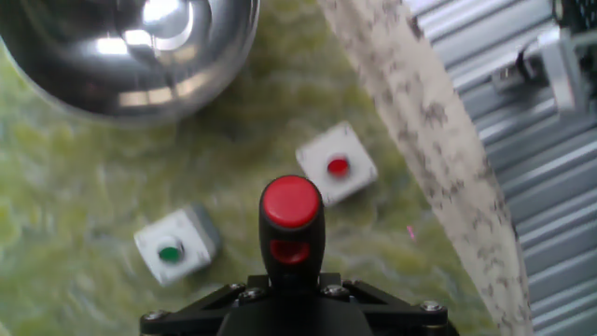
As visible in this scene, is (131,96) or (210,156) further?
(210,156)

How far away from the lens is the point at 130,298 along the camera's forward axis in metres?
0.60

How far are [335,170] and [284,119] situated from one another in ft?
0.42

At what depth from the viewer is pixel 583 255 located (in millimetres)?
588

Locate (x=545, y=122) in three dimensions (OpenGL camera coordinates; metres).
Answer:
(0.328, 0.056, -0.569)

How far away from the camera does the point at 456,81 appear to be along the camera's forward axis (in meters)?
0.56

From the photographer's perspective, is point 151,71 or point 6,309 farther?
point 6,309

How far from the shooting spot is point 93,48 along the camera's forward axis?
1.693 ft

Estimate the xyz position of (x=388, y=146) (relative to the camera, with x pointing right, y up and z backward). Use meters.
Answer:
(0.118, 0.025, -0.571)

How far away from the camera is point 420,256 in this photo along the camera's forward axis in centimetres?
58.5

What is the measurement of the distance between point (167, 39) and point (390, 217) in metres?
0.38

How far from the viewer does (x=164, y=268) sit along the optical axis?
1.700 feet

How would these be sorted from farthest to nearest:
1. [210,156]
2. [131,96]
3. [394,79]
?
[210,156], [394,79], [131,96]

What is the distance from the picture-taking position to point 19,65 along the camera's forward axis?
442 millimetres

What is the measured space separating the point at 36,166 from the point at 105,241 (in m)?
0.14

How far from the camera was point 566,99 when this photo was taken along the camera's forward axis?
383 mm

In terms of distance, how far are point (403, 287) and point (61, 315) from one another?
485mm

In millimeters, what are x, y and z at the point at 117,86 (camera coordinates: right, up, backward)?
(-221, 93, -507)

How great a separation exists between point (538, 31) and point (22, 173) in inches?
28.32

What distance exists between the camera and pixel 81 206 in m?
0.58

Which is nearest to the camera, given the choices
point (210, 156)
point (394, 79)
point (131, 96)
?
point (131, 96)

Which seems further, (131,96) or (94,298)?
(94,298)

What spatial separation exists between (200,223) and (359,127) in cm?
24.5
